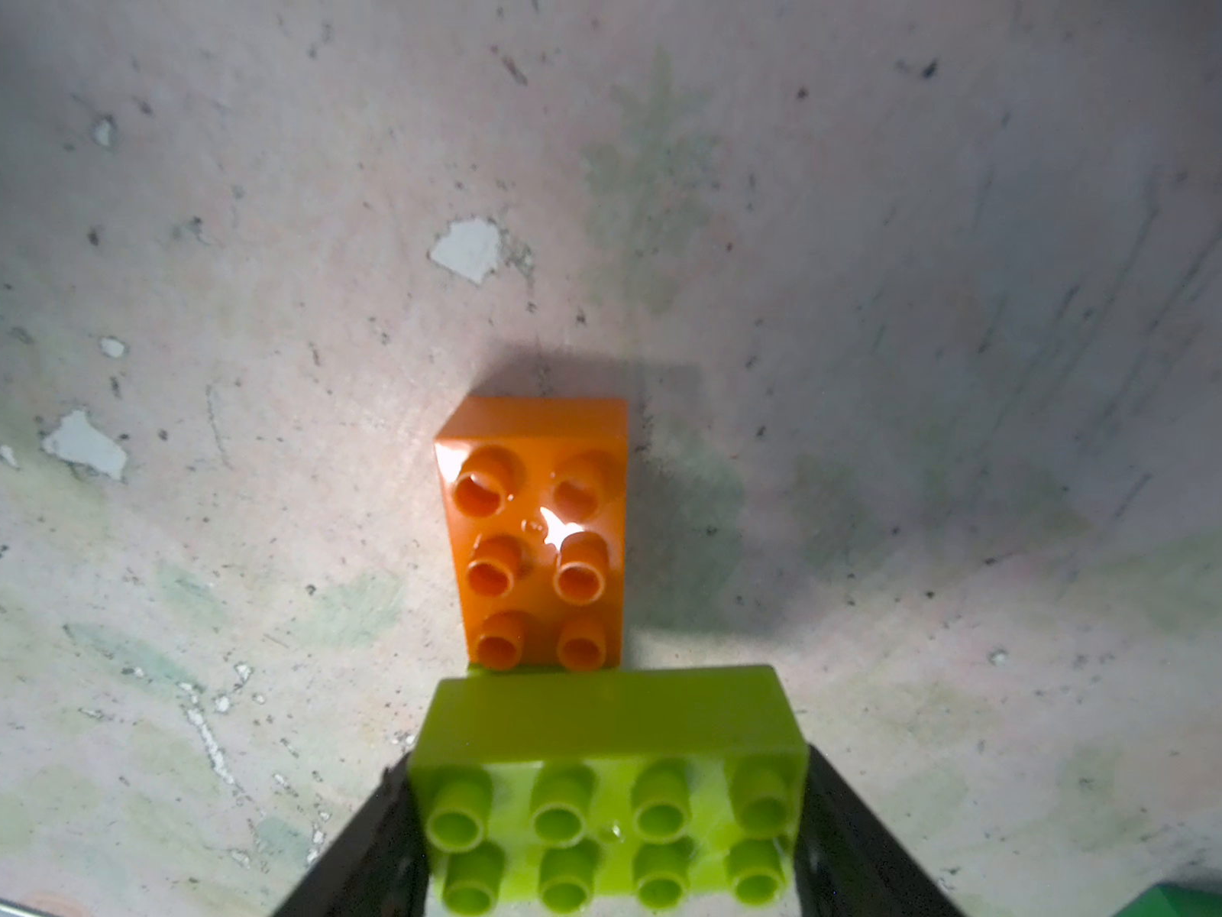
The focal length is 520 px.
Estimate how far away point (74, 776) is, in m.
0.163
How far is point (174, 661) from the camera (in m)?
0.139
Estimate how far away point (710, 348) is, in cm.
9.7
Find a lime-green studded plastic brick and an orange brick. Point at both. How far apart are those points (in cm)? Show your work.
Lime-green studded plastic brick: at (592, 785), depth ≈ 7.9 cm
Orange brick: at (531, 456), depth ≈ 8.5 cm
Difference in the image plane ≈ 4.8 cm
Depth difference = 8.5 − 7.9 = 0.6 cm
Distance = √(difference in the image plane² + depth difference²) = √(4.8² + 0.6²) = 4.8 cm
